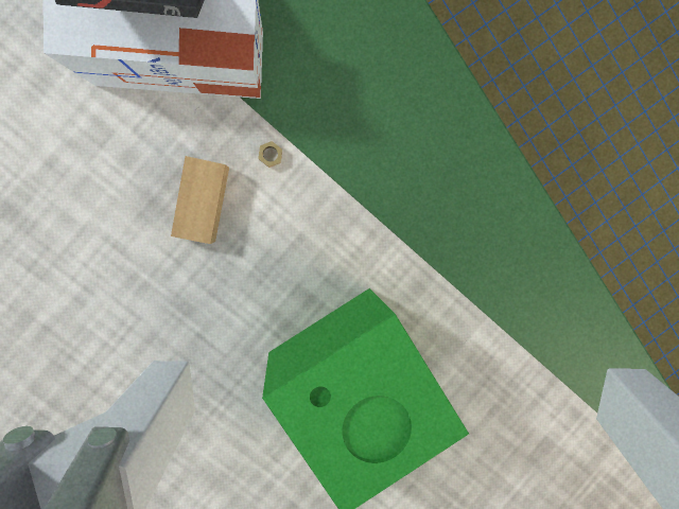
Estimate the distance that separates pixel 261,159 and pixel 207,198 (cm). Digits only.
3.8
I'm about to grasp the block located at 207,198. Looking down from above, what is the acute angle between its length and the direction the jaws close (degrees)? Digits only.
79
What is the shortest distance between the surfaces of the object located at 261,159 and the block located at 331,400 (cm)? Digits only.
9.2
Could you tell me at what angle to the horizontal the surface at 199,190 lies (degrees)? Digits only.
0
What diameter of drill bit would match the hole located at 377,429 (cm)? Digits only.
3.4
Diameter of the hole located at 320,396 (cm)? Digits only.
1.0
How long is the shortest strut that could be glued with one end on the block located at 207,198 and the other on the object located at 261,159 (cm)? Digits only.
1.8
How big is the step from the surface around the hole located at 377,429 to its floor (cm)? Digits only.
0.3
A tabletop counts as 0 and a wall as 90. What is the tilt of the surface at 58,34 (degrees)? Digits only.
0
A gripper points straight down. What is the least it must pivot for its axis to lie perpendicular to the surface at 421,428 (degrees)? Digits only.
0
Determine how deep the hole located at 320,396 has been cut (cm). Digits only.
0.4
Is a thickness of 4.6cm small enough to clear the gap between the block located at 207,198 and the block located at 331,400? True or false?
True.
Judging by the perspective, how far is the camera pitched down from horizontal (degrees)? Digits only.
82
